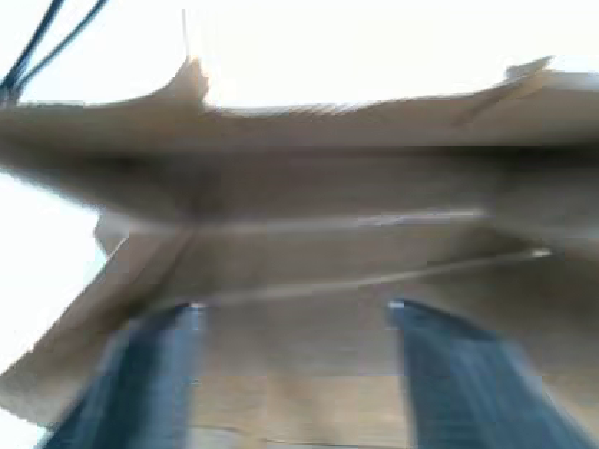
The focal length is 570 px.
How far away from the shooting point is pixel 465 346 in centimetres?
7.5

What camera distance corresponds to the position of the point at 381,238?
19.4cm

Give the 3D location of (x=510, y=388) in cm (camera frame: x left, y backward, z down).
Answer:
(-2.5, -6.8, 1.9)

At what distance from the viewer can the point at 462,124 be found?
0.392 feet

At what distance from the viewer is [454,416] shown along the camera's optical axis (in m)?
0.071

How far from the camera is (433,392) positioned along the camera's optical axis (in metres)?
0.079

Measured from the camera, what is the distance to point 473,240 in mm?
183

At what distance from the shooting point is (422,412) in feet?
0.274

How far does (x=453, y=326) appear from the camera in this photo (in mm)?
82

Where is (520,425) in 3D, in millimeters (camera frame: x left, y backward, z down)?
(-25, -64, 23)

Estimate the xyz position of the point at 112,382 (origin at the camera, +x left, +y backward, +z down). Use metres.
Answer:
(0.023, -0.068, 0.020)

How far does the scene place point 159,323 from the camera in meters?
0.084
